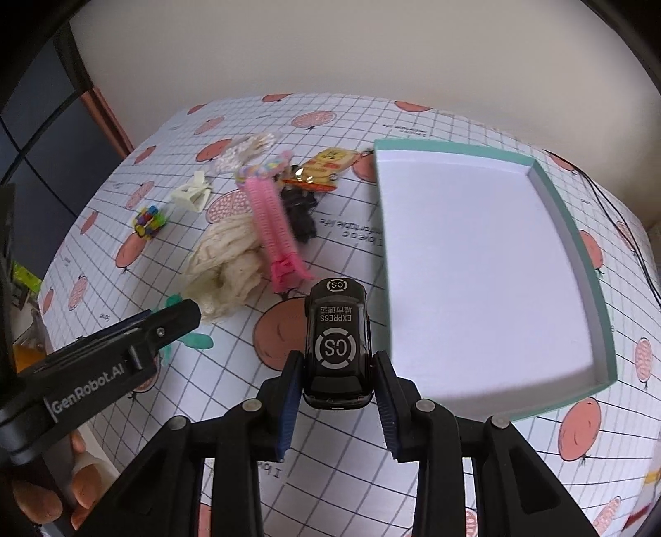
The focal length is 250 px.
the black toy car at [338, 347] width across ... 2.8 centimeters
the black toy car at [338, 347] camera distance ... 10.5 centimeters
